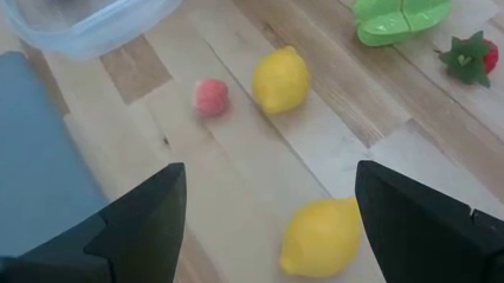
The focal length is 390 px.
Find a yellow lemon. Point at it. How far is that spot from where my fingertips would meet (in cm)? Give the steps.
Where the fingertips would meet: at (273, 175), depth: about 10.9 cm
Yellow lemon: at (324, 230), depth: about 22.7 cm
Ahead = object depth - fingertip depth = 22.7 - 10.9 = 11.8 cm
Right of the fingertips: about 4.2 cm
Down from the fingertips: about 5.2 cm
Total distance = sqrt(ahead^2 + right^2 + down^2) = sqrt(11.8^2 + 4.2^2 + 5.2^2) = 13.6 cm
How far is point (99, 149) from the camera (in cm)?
31.1
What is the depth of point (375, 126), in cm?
29.0
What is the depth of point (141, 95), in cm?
33.0
